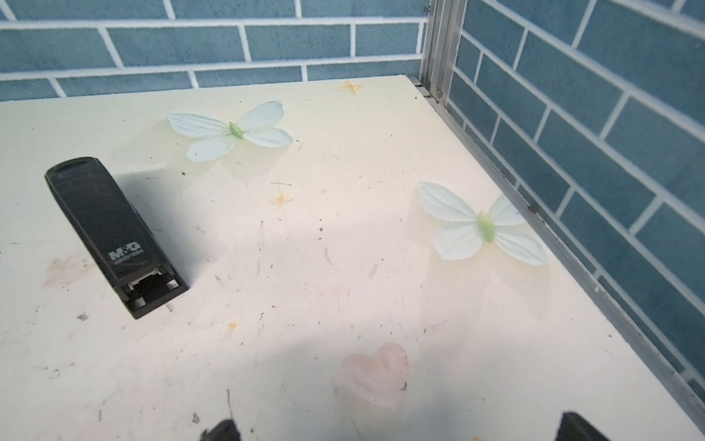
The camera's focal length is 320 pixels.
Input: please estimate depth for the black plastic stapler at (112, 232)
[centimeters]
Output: 19 cm
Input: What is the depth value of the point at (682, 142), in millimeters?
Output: 187 mm
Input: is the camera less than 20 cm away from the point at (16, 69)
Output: No
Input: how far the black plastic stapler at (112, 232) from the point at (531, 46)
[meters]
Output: 0.37 m
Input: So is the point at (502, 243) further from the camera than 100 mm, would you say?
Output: Yes
